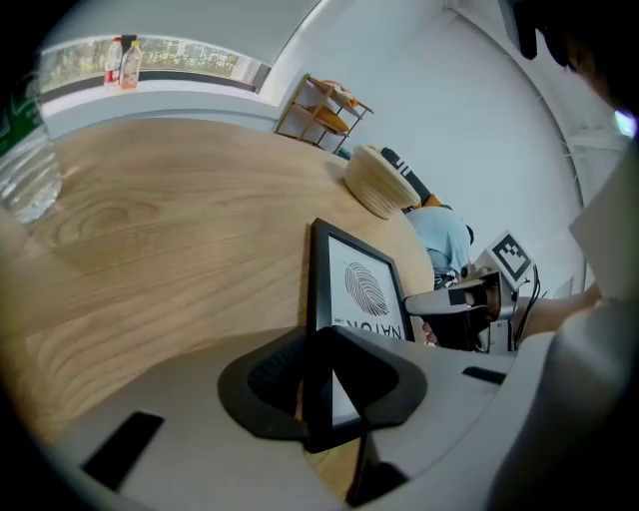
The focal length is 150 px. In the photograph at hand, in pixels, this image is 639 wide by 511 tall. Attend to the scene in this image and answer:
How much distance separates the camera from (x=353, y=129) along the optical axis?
1716mm

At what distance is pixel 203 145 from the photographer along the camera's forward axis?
0.152m

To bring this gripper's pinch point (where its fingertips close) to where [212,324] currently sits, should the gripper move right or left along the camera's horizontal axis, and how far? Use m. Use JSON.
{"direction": "left", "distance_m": 0.076}

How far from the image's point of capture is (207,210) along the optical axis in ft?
0.382

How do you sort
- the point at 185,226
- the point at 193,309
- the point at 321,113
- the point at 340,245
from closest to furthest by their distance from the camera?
the point at 193,309 → the point at 185,226 → the point at 340,245 → the point at 321,113

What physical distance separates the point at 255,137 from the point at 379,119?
216.7 cm

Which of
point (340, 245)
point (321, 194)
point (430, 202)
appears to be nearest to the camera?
point (340, 245)

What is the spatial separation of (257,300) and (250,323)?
17mm

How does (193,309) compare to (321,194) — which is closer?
(193,309)

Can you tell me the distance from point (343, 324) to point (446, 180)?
93.62 inches

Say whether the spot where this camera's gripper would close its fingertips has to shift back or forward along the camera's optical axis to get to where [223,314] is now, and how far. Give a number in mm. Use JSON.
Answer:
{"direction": "back", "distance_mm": 24}

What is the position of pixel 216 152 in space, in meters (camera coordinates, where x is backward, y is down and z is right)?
(-0.160, -0.134, -0.140)

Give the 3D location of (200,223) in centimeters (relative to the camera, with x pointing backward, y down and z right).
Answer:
(-10.7, -2.4, -10.1)

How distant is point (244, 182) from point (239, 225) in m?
0.068

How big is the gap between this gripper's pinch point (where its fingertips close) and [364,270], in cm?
9.6

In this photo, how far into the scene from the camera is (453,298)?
0.135 metres

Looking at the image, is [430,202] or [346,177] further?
[430,202]

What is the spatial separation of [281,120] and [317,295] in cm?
149.2

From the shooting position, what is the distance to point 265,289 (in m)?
0.112

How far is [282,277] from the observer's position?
0.414 feet

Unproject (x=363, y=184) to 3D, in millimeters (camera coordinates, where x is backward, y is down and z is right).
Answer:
(-303, -144, 94)

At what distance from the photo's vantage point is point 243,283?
10.5 centimetres

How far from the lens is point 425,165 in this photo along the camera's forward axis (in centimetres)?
157.7

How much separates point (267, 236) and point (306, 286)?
60 millimetres

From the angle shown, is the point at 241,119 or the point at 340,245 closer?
the point at 340,245

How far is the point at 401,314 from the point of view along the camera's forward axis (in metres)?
0.188

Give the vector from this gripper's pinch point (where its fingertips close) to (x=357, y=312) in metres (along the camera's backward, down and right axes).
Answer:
(-0.034, 0.009, 0.030)
